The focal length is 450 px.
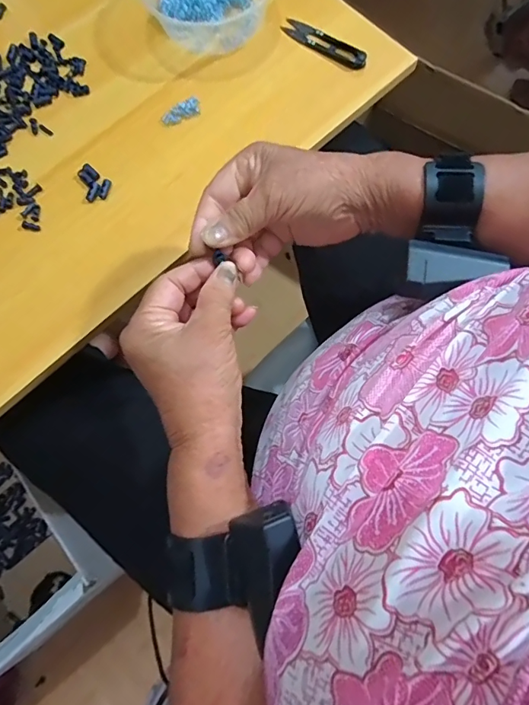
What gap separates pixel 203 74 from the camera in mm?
459

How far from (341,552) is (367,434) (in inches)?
2.39

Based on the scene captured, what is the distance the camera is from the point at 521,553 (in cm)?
14.9

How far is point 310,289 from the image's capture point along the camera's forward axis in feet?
1.61

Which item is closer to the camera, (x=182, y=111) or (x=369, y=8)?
(x=182, y=111)

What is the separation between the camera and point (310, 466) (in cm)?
26.1

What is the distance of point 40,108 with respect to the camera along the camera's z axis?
46.1cm

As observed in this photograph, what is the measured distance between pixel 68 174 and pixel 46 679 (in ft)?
2.78

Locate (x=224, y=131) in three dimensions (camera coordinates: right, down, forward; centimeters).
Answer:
(-4.2, -23.0, 45.3)

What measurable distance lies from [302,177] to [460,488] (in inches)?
7.97

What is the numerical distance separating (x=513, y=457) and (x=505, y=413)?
0.056 ft

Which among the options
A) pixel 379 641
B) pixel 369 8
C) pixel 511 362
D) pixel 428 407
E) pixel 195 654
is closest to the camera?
pixel 379 641

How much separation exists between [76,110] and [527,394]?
1.624 ft

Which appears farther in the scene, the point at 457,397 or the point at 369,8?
the point at 369,8

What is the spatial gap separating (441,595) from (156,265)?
36.0cm

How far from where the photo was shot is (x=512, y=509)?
0.16 metres

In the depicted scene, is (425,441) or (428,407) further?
(428,407)

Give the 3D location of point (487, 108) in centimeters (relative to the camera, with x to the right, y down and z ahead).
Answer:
(38.9, -42.7, 75.0)

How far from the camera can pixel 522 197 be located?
26.5 cm

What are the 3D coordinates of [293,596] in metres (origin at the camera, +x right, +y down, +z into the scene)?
(0.013, 0.106, 0.206)

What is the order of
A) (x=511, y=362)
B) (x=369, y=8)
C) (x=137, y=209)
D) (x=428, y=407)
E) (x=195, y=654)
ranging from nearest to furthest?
1. (x=511, y=362)
2. (x=428, y=407)
3. (x=195, y=654)
4. (x=137, y=209)
5. (x=369, y=8)

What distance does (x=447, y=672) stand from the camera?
0.15m

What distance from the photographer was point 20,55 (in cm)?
47.3
